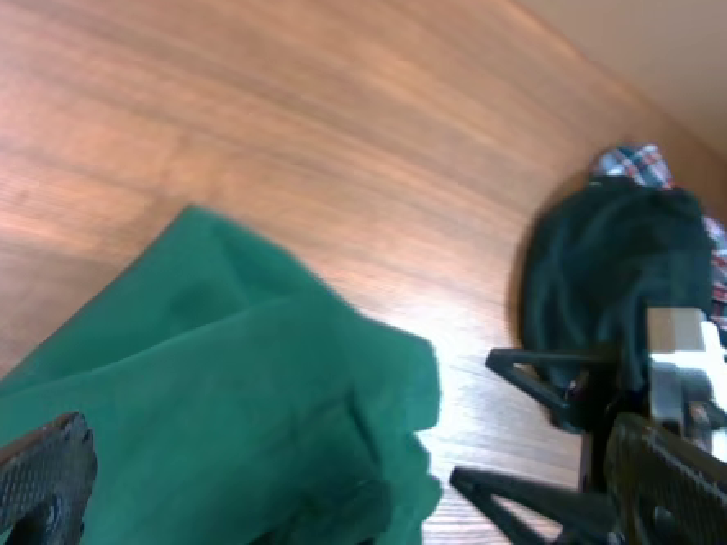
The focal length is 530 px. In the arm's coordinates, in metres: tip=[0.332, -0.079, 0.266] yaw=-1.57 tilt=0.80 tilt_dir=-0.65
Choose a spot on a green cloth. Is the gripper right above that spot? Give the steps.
Green cloth: at (257, 398)
Going straight down, the gripper lands at: (118, 362)
Offset right in the image ≈ 0.091 m
Offset up in the image ≈ -0.026 m
Image right, in the arm's axes = (cos(yaw), sin(yaw)) = (cos(-1.57), sin(-1.57)) = (0.001, -1.000)
Image up, in the arm's axes = (-sin(yaw), cos(yaw)) = (1.000, 0.001)
Move = offset right × image right + offset up × image up = 0.091 × (0.001, -1.000) + (-0.026) × (1.000, 0.001) = (-0.026, -0.091) m
Target = tip + move = (0.332, -0.079) + (-0.026, -0.091) = (0.306, -0.170) m
Length of the move = √((-0.026)² + (-0.091)²) = 0.095 m
Lined up (within 0.02 m)? 0.095 ≥ 0.02, so no
